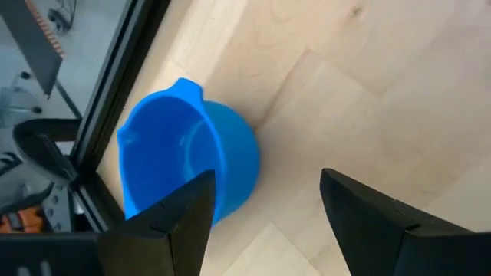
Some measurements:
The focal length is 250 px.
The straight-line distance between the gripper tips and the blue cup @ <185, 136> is 8.9 cm.
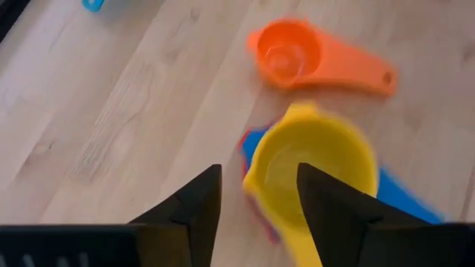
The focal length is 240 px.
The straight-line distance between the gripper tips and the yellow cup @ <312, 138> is 7.1 cm.
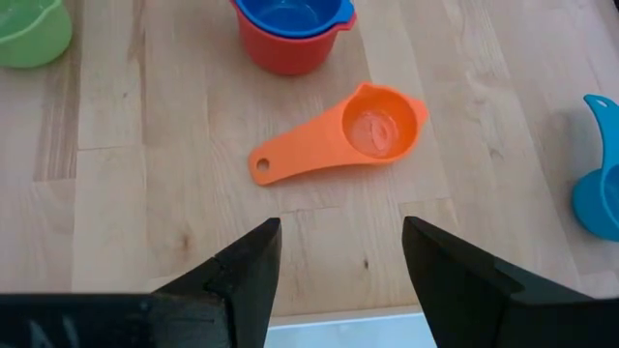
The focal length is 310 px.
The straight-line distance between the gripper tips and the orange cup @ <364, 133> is 15.4 cm.
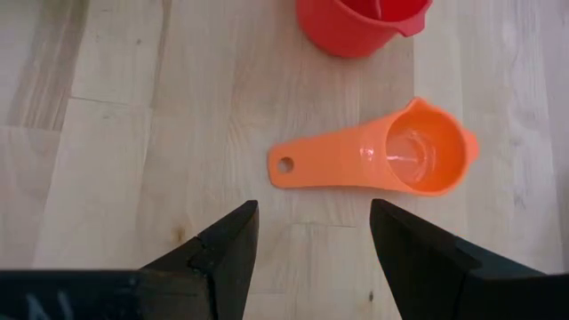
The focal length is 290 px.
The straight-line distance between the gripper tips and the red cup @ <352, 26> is 11.9 cm.
